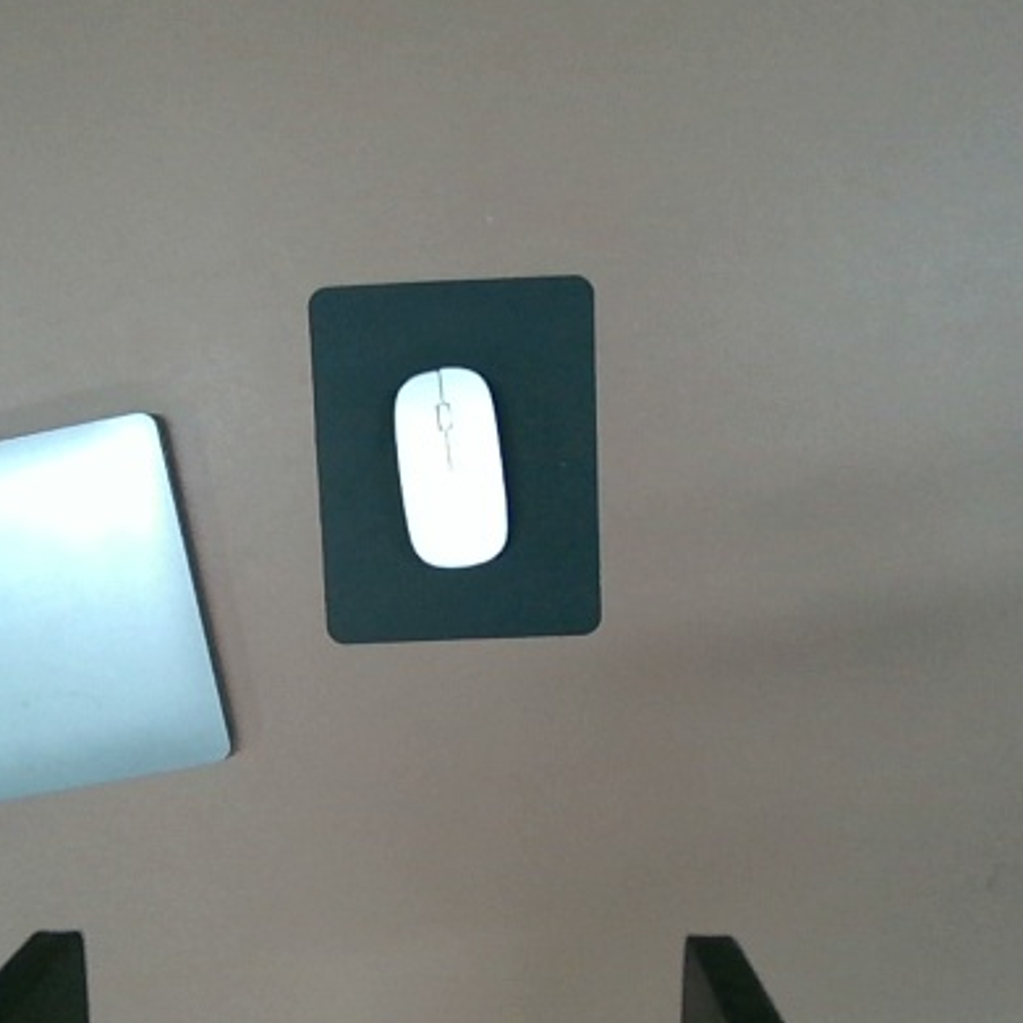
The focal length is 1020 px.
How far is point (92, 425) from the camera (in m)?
0.59
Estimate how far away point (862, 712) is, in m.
0.62
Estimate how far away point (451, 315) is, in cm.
58.5
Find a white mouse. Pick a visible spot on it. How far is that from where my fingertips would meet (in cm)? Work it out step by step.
Where the fingertips would meet: at (384, 988), depth ≈ 16.4 cm
White mouse: at (453, 495), depth ≈ 57.3 cm
Ahead = object depth − fingertip depth = 57.3 − 16.4 = 40.9 cm
Right of the fingertips ≈ 1.4 cm
Down from the fingertips ≈ -12.4 cm
Straight-line distance = √(ahead² + right² + down²) = √(40.9² + 1.4² + (-12.4)²) = 42.8 cm
